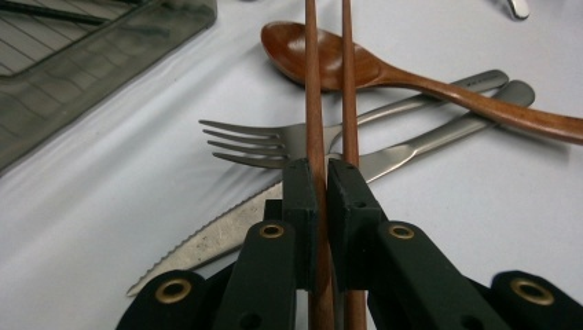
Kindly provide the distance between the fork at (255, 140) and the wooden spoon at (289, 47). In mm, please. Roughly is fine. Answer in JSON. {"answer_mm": 57}
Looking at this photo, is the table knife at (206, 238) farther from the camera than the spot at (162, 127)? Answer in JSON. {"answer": false}
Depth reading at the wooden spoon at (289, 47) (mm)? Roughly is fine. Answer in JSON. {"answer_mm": 156}
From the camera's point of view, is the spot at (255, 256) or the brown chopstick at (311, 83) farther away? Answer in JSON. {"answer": "brown chopstick at (311, 83)"}
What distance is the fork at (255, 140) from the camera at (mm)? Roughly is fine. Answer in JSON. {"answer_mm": 135}
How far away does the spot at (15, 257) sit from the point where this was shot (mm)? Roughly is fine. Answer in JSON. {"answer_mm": 104}
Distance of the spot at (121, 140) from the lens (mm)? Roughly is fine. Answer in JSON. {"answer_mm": 133}
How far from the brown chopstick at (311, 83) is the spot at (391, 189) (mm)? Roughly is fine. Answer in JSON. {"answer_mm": 61}
